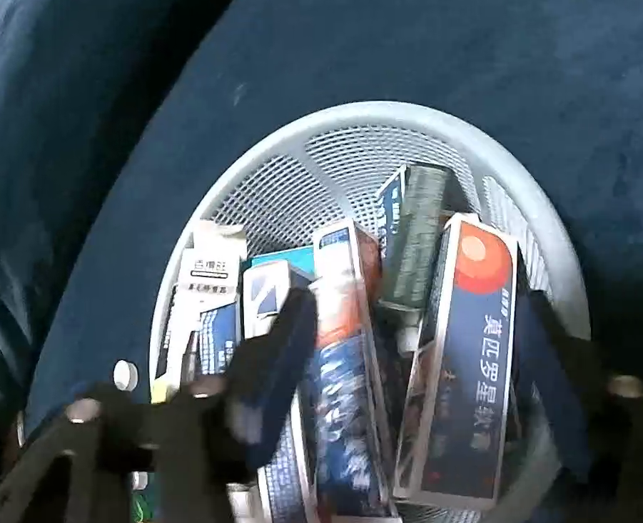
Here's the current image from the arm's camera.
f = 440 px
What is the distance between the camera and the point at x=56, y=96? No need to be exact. 43 centimeters
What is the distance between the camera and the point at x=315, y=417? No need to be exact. 16 centimeters
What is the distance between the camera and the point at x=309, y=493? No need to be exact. 15 centimeters
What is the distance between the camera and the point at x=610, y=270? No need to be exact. 18 centimeters
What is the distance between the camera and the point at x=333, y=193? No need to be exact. 26 centimeters
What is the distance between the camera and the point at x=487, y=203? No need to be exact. 18 centimeters
